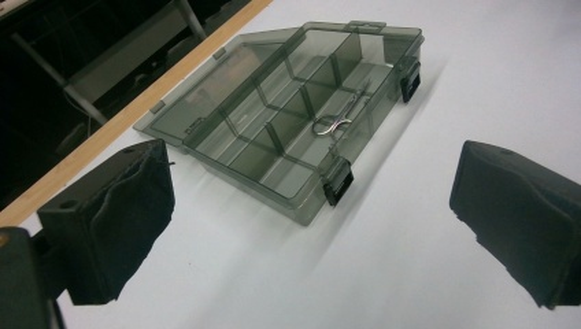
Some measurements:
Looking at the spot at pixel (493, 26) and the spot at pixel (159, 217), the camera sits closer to the spot at pixel (159, 217).
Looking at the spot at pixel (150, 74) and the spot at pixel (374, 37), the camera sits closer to the spot at pixel (374, 37).
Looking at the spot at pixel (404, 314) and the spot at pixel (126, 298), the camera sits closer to the spot at pixel (404, 314).
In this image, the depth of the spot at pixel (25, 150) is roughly 127.3 cm.
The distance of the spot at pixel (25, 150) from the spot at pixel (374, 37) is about 157.4 cm.
